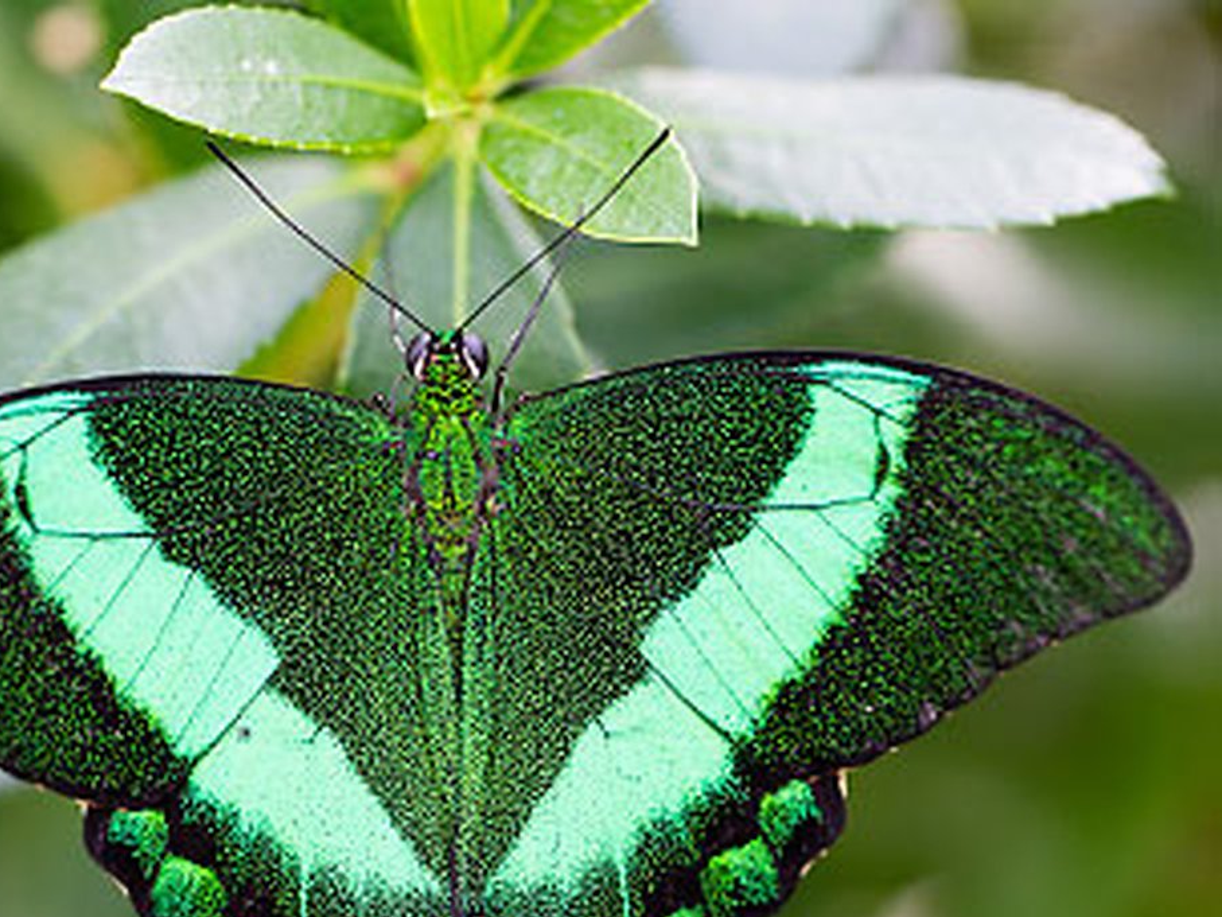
> What's the span of the green leaf seen at x=898, y=148 along its longest direction (centimeters)? A rough figure will do. Return JSON.
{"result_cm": 4}
> How far should the jaws open to grab the green leaf seen at x=898, y=148 (centimeters)? A rough figure will do. Return JSON.
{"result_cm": 1}
